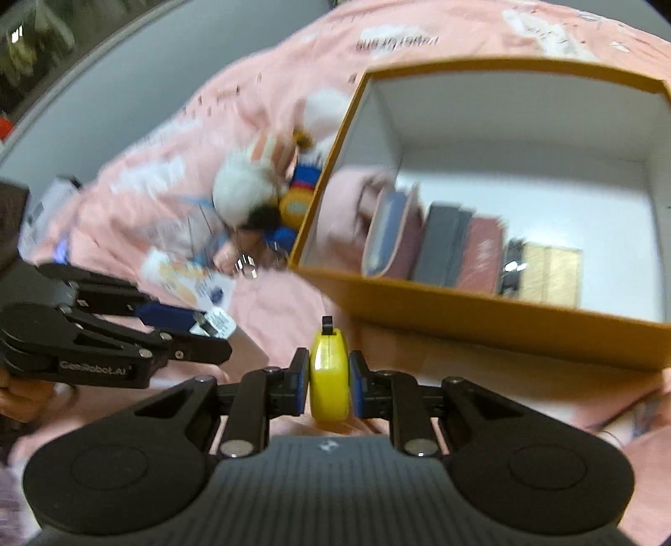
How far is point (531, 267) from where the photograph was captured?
0.569 ft

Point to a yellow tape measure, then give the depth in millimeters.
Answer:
[329, 380], 133 millimeters

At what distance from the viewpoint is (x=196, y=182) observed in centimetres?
35.3

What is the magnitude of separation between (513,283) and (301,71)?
1.424 ft

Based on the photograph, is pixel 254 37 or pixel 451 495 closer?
pixel 451 495

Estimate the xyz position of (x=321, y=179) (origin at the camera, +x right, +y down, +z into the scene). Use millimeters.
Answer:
(-6, -75, 220)

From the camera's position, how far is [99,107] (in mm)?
971

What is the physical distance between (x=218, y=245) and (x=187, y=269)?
0.052 m

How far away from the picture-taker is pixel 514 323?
0.156 m

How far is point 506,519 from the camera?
0.033 meters

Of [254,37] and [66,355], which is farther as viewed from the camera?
[254,37]

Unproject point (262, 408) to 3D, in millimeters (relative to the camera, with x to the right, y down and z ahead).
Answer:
(-17, 32, 74)

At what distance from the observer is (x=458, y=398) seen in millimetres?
76

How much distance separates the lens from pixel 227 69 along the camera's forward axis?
0.717 metres

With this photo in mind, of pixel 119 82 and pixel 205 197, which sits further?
pixel 119 82

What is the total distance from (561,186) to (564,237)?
61mm

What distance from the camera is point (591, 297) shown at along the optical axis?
0.190 metres

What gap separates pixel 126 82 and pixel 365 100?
145.6cm
